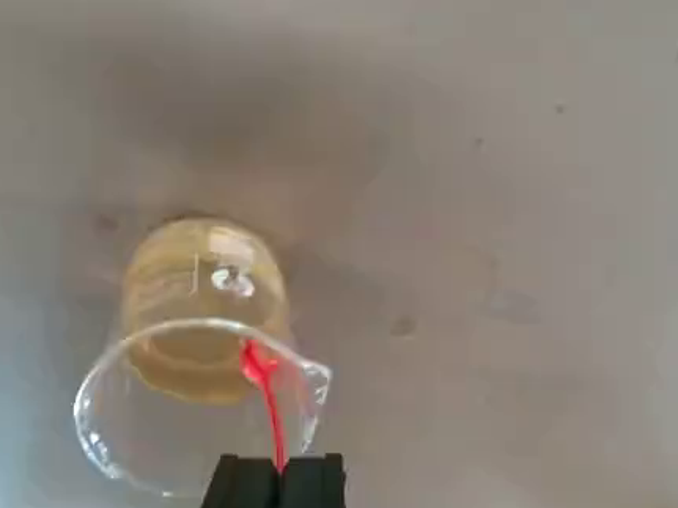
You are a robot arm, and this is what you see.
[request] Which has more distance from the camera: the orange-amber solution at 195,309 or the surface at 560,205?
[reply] Farther: the surface at 560,205
